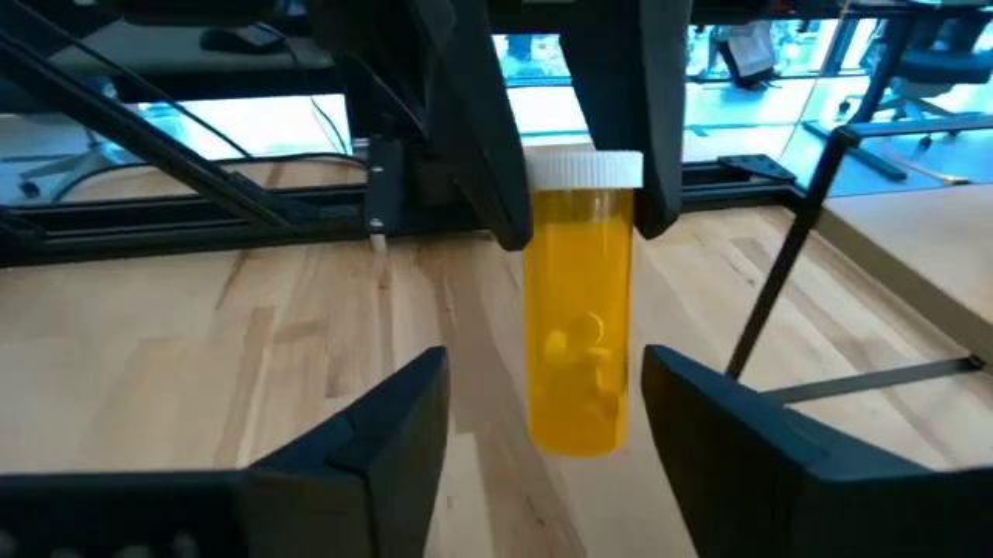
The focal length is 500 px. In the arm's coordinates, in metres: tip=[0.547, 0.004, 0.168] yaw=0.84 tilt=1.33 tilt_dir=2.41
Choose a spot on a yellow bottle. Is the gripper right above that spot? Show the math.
Yellow bottle: pixel (582, 295)
Spot straight below the gripper: (554, 365)
Offset right in the image ≈ 0.004 m
Offset up in the image ≈ -0.002 m
Image right, in the arm's axes = (cos(yaw), sin(yaw)) = (cos(0.84), sin(0.84)) = (0.667, 0.745)
Image up, in the arm's axes = (-sin(yaw), cos(yaw)) = (-0.745, 0.667)
Move = offset right × image right + offset up × image up = 0.004 × (0.667, 0.745) + (-0.002) × (-0.745, 0.667) = (0.004, 0.002) m
Target = tip + move = (0.547, 0.004) + (0.004, 0.002) = (0.551, 0.006) m
Distance to move = √(0.004² + 0.002²) = 0.004 m
Lined up (within 0.02 m)? 0.004 < 0.02, so yes
